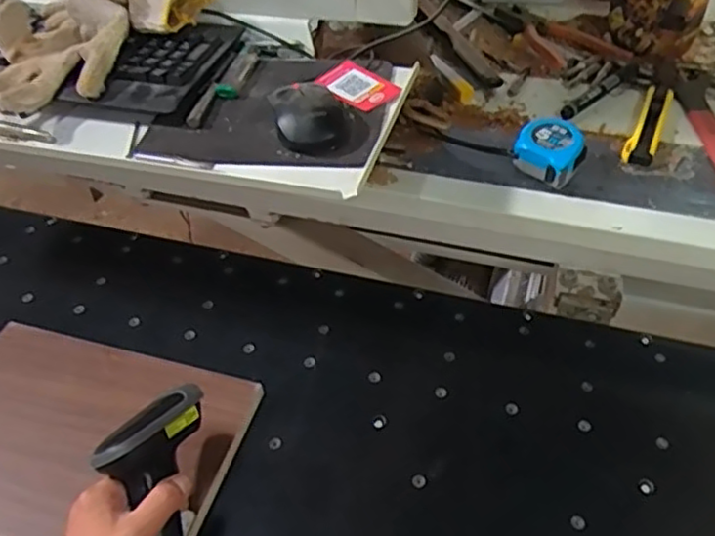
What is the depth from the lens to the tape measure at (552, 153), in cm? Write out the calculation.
Edge pixels: (518, 132), (580, 164)
True size across the view ~ 7.3 cm
Apparent size = sqrt((580 - 518)**2 + (164 - 132)**2) = 70 px
Focal length ~ 660 px
Depth = focal length * true size / apparent size = 660 * 7.3 / 70 = 68.8 cm
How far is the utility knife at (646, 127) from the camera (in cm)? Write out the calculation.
Edge pixels: (663, 87), (632, 166)
True size across the view ~ 9.5 cm
Apparent size = sqrt((663 - 632)**2 + (166 - 87)**2) = 85 px
Depth = focal length * true size / apparent size = 660 * 9.5 / 85 = 73.8 cm
